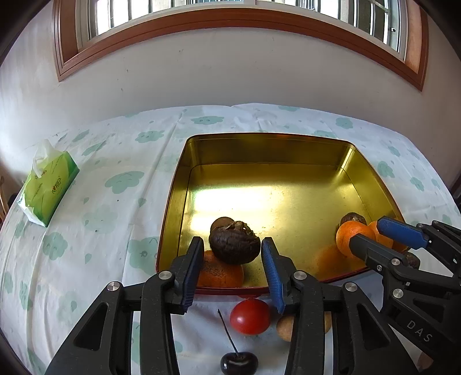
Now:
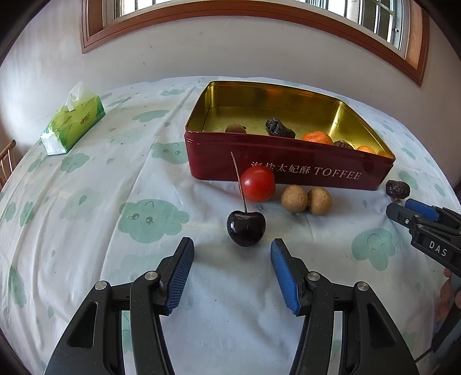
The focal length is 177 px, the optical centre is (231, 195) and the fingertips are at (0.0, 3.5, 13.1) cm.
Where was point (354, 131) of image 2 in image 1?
[363, 181]
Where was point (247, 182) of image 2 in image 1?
[239, 319]
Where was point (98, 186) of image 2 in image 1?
[83, 294]
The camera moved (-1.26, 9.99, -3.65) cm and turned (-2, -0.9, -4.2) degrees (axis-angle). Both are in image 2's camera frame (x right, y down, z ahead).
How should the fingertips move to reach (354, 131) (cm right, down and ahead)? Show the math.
In image 1: (363, 181)
Lens distortion: too large to triangulate
Estimated depth ≈ 22.0 cm
Right of the camera ≈ 19.6 cm
Down from the camera ≈ -10.2 cm
From the fingertips = (right, down, depth) − fingertips = (19.6, -10.2, 22.0) − (0.0, 3.5, 13.1) = (19.6, -13.7, 8.9) cm
Would closing now pinch that exact spot? no
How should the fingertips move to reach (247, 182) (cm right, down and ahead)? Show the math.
In image 1: (239, 319)
Lens distortion: too large to triangulate
Estimated depth ≈ 14.1 cm
Right of the camera = (x − centre x) × depth / focal length = (247 − 231) × 14.1 / 177 = 1.3 cm
Down from the camera = (y − centre y) × depth / focal length = (182 − 195) × 14.1 / 177 = -1.0 cm
From the fingertips = (right, down, depth) − fingertips = (1.3, -1.0, 14.1) − (0.0, 3.5, 13.1) = (1.3, -4.5, 1.0) cm
Would closing now pinch that exact spot? no
